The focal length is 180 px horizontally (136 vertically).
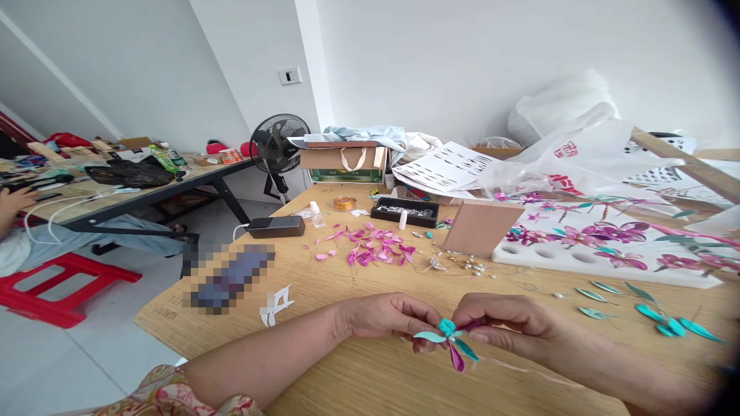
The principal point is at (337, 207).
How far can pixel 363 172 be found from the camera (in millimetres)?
684

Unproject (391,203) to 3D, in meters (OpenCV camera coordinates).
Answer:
(0.160, -0.016, 0.539)

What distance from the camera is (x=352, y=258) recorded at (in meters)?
0.37

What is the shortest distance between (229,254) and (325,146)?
0.48m

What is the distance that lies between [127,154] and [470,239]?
2.54 meters

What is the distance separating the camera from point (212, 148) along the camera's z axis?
158.5 cm

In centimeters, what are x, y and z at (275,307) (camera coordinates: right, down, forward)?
(-10.3, 21.9, 29.7)

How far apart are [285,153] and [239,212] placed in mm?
703

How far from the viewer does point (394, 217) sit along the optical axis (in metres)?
0.48

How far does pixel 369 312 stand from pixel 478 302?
114 mm

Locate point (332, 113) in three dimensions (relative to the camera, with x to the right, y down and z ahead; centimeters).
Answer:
(-3.3, -75.4, 110.1)

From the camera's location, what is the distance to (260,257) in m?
0.39

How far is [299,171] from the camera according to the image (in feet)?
4.45

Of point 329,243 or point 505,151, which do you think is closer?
point 329,243

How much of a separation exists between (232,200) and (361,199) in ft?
3.49

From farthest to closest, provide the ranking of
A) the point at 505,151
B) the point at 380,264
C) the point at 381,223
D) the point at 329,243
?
the point at 505,151 > the point at 381,223 > the point at 329,243 > the point at 380,264

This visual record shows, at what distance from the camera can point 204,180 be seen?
104.6 cm

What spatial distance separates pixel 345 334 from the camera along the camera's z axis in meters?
0.23

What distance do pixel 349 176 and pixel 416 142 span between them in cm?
29.6

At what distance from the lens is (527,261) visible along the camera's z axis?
0.32 metres

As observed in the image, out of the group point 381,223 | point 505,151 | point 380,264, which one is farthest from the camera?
point 505,151

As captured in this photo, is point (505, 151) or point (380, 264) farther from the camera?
point (505, 151)
